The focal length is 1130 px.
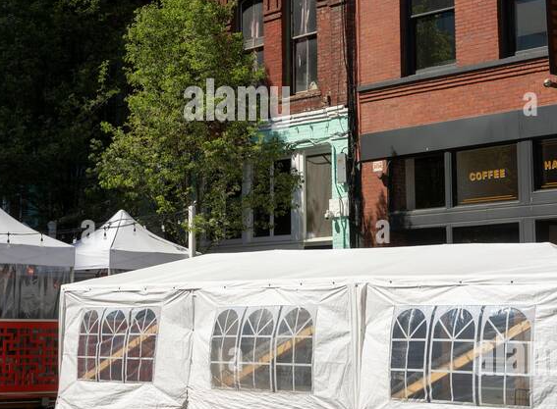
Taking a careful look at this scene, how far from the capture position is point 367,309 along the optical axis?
1452 centimetres

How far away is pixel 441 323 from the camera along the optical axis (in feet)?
45.0

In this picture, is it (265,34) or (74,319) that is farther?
(265,34)

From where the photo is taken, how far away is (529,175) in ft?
69.3

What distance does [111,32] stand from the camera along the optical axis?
28145 mm

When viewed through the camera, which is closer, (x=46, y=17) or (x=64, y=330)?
(x=64, y=330)

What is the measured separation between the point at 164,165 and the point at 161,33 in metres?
2.89

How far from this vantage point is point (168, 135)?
23841 millimetres

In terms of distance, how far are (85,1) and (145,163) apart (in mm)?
5873

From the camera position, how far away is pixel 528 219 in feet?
69.2

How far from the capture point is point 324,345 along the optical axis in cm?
1486

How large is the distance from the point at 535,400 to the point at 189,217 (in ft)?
38.6

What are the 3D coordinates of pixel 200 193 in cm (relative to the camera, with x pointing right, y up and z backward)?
(-169, 24, -2461)

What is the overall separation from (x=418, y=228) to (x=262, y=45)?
6.21 m

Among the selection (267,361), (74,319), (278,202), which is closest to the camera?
(267,361)

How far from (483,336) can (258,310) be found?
3688 mm

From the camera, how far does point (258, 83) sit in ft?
84.8

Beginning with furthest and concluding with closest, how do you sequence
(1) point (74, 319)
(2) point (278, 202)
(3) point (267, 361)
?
(2) point (278, 202) > (1) point (74, 319) > (3) point (267, 361)

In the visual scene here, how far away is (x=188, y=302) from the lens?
16925 millimetres

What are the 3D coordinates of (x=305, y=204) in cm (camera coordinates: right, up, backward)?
(58, 0, -2502)

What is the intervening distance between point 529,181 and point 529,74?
2007mm

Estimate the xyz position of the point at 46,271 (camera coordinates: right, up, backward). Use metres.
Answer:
(-4.33, -1.25, -21.11)
